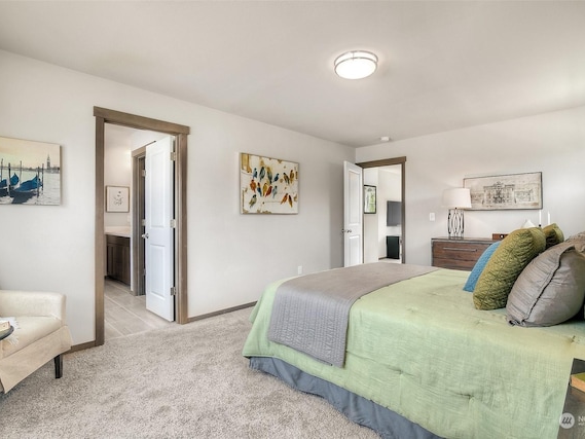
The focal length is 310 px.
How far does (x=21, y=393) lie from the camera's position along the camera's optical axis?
6.84ft

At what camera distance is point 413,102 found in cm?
329

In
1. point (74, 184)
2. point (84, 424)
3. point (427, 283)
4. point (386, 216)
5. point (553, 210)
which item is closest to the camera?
point (84, 424)

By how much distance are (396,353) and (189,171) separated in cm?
280

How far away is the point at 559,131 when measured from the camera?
3493mm

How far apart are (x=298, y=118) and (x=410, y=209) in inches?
88.8

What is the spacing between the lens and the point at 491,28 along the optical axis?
199 centimetres

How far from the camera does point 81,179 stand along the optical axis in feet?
9.07

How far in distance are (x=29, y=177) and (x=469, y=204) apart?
14.8ft

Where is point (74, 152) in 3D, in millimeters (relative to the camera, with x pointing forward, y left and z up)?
(2728, 1849, 569)

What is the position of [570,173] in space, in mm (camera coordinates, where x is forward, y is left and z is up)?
(3436, -3211, 534)

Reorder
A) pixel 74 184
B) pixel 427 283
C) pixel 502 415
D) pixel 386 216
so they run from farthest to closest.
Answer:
pixel 386 216
pixel 74 184
pixel 427 283
pixel 502 415

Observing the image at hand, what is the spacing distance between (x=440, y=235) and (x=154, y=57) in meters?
4.08

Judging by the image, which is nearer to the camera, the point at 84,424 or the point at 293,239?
the point at 84,424

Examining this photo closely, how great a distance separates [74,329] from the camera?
8.98ft

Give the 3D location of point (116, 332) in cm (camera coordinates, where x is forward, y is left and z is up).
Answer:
(320, 176, -114)

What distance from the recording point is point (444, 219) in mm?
4409

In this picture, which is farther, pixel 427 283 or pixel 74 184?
pixel 74 184

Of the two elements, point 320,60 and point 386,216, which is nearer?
point 320,60

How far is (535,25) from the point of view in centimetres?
195

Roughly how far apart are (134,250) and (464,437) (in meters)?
4.58

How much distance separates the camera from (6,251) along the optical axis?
2449mm

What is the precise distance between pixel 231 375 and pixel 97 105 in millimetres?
2569
